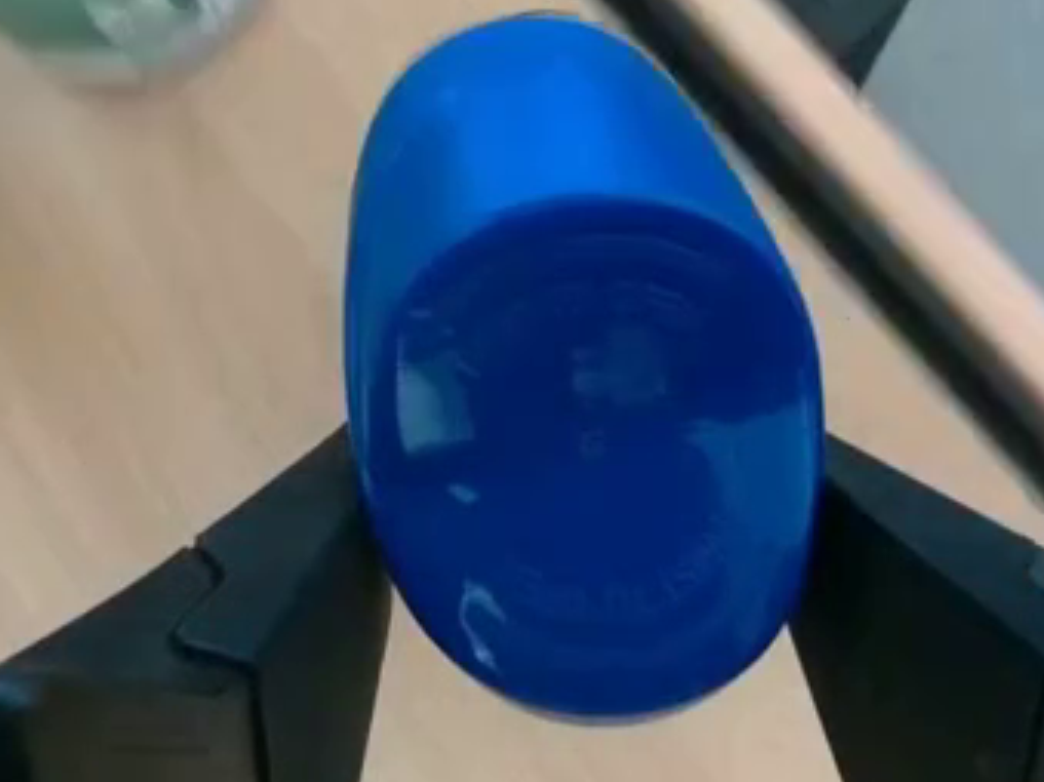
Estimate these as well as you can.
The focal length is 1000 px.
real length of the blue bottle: 6 cm
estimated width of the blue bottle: 4 cm
